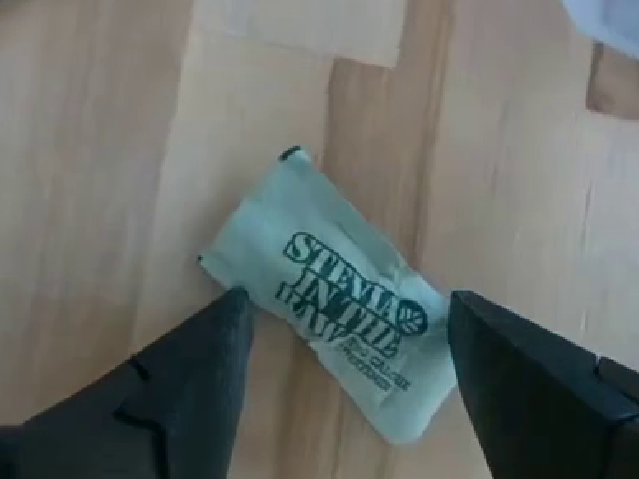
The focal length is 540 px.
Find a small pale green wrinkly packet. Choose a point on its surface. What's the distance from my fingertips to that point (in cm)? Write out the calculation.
Where the fingertips would meet: at (362, 320), depth ≈ 10.9 cm
Small pale green wrinkly packet: at (321, 270), depth ≈ 10.7 cm
Ahead = object depth - fingertip depth = 10.7 - 10.9 = -0.2 cm
Right of the fingertips ≈ -0.8 cm
Down from the fingertips ≈ -1.0 cm
Distance = sqrt(ahead^2 + right^2 + down^2) = sqrt((-0.2)^2 + (-0.8)^2 + (-1.0)^2) = 1.3 cm
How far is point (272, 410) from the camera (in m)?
0.107
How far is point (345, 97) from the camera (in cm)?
11.0
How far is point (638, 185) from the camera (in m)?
0.117
